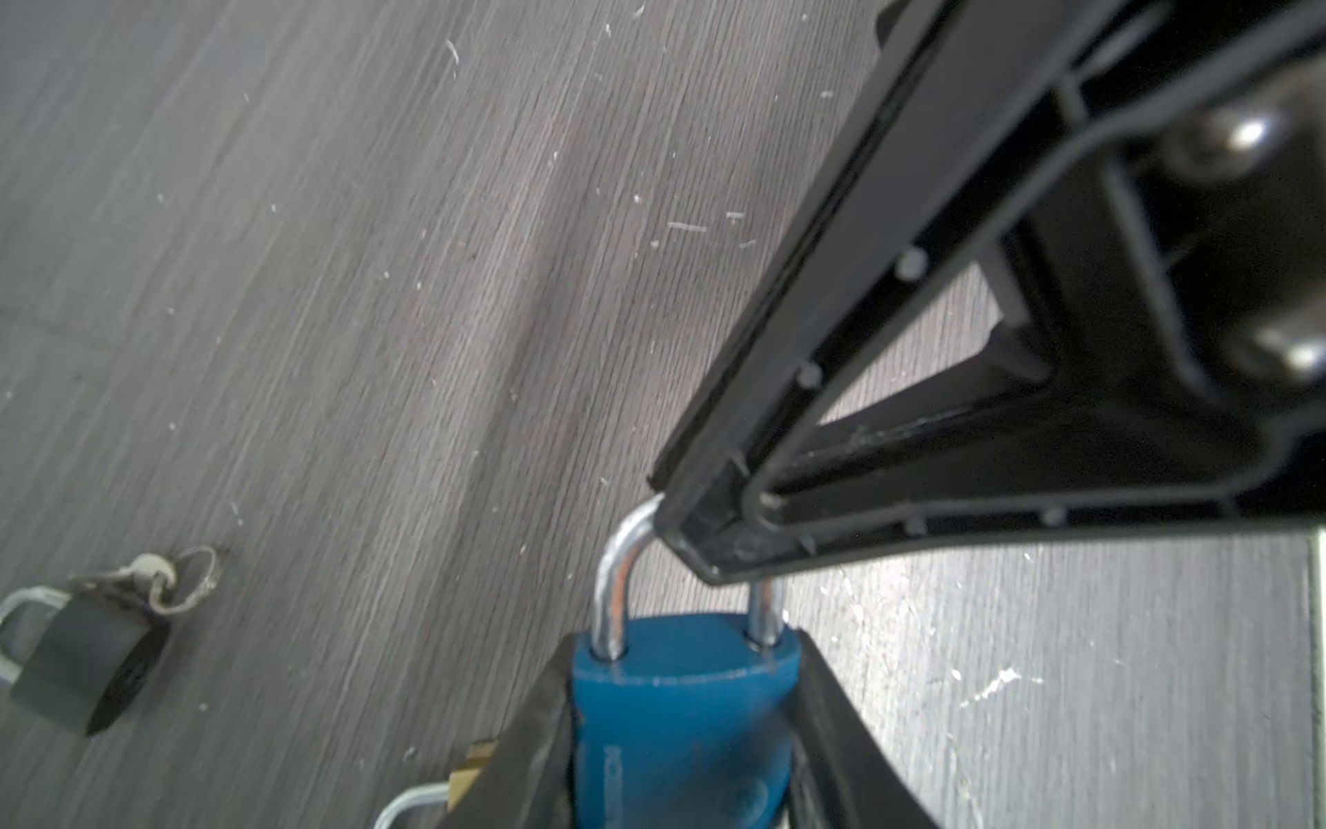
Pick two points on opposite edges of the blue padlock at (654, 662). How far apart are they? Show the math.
True size ~ 3.8 cm
Endpoints: (574, 662), (799, 662)
Size in pixels = 799 - 574 = 225 px
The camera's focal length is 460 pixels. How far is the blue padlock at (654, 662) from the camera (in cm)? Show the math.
Distance from the camera = focal length * true size / size in pixels = 460 * 3.8 / 225 = 7.8 cm
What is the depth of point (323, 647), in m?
0.16
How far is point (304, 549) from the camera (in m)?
0.17
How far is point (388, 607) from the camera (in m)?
0.16
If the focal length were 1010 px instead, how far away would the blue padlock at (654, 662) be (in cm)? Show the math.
Distance from the camera = focal length * true size / size in pixels = 1010 * 3.8 / 225 = 17.1 cm
